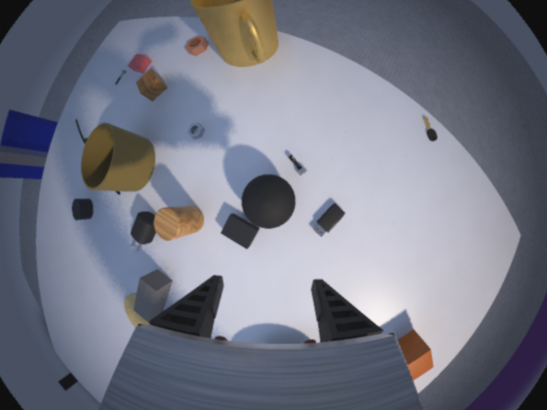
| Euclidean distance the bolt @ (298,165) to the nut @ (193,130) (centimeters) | 14.9 |
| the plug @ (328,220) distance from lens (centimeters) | 21.9 |
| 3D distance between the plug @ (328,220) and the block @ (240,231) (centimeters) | 10.2 |
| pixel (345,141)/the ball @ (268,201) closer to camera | ball @ (268,201) |
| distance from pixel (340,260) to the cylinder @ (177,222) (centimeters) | 19.1 |
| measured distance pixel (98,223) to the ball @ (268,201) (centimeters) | 33.9 |
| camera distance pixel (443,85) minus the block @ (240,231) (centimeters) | 62.9 |
